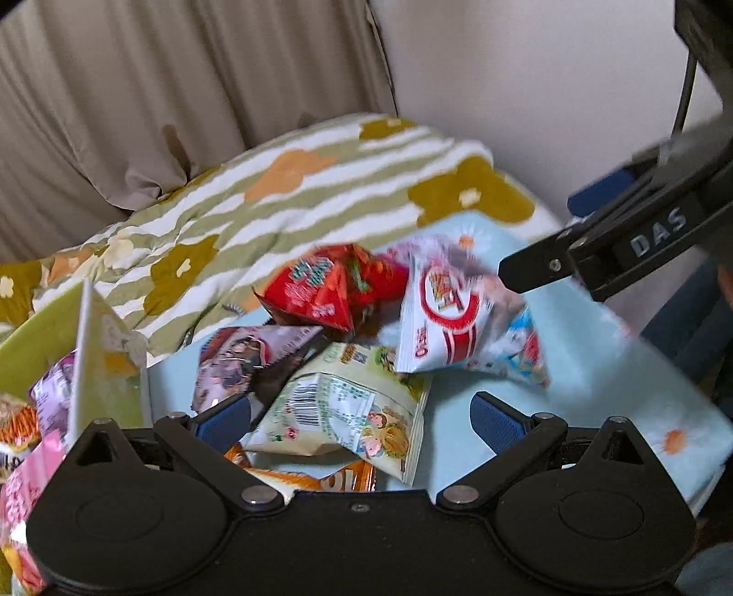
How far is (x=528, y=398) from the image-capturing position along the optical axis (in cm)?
23.7

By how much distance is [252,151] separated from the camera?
1.094 metres

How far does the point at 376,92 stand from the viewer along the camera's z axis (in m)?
1.213

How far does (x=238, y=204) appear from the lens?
87.2 centimetres

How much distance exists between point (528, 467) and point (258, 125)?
4.798 ft

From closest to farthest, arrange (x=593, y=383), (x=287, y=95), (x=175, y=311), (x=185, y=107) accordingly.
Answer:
(x=593, y=383) < (x=175, y=311) < (x=185, y=107) < (x=287, y=95)

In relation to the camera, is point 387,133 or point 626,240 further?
point 387,133

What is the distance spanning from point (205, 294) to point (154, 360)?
0.565 ft

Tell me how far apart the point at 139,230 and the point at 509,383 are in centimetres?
110.5

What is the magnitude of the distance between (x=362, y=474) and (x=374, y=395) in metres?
0.050

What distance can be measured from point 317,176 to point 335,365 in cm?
77.9

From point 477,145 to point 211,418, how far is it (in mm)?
896

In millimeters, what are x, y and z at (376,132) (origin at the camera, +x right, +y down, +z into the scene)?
(55, -597, 979)

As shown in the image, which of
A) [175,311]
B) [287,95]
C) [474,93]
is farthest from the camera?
[287,95]

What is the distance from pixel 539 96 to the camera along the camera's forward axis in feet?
2.110

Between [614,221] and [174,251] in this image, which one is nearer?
[614,221]

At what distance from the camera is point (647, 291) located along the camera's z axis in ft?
2.095

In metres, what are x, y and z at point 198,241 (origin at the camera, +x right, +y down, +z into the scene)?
(-0.417, -0.199, 0.798)

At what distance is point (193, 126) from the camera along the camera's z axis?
100.6 centimetres

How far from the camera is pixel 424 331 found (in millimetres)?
216

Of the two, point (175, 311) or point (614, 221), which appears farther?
point (175, 311)

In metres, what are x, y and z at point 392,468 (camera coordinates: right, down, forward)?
(0.018, 0.083, 0.177)

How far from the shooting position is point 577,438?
8.2 centimetres
